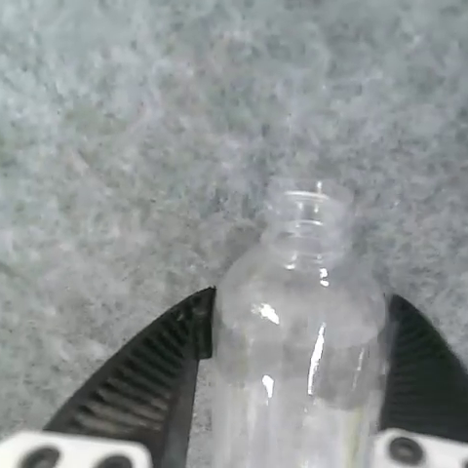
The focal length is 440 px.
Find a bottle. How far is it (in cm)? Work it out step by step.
Location: (300, 324)
Edges: (214, 324), (385, 324)
Apparent span = 385 − 214 = 171 px
True span ≈ 4.7 cm
Distance from the camera = focal length × true span / apparent span = 440 × 4.7 / 171 = 12.1 cm
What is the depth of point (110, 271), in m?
0.125
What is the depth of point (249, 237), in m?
0.119
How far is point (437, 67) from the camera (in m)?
0.104
